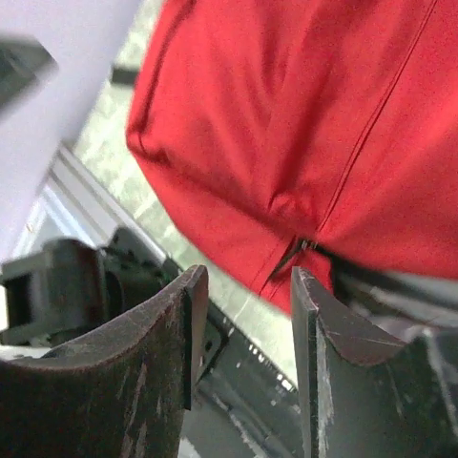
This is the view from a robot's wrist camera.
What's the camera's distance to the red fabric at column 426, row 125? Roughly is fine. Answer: 0.23 meters
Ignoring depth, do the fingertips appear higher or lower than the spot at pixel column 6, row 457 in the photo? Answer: higher
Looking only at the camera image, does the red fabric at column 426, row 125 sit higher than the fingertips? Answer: yes
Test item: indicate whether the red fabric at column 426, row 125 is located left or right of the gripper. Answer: right
